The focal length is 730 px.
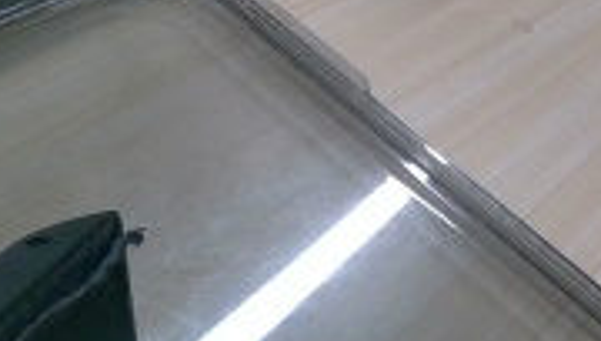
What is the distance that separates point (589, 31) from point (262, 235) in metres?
0.128

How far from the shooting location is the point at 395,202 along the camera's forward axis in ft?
0.547

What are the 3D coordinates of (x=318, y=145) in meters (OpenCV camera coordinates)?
(0.005, -0.006, 0.175)

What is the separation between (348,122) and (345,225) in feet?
0.102

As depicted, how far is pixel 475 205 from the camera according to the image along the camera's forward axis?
0.169 metres

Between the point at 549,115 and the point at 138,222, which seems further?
the point at 549,115

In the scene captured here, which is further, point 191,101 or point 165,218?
point 191,101

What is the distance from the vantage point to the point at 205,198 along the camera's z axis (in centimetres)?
16.1

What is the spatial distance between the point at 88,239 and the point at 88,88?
0.331 ft

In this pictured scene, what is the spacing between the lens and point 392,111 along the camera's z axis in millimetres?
185

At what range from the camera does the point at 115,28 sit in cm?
18.8

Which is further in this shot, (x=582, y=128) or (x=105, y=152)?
(x=582, y=128)

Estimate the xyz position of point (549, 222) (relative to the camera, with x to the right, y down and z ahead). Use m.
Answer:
(0.061, 0.013, 0.170)

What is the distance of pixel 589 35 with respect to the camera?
216 millimetres

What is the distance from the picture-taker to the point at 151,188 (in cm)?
16.1

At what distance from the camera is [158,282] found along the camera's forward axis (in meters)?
0.147

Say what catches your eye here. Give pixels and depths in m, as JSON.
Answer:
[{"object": "lid", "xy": [382, 229], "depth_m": 0.162}]

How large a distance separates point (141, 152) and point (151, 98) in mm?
16
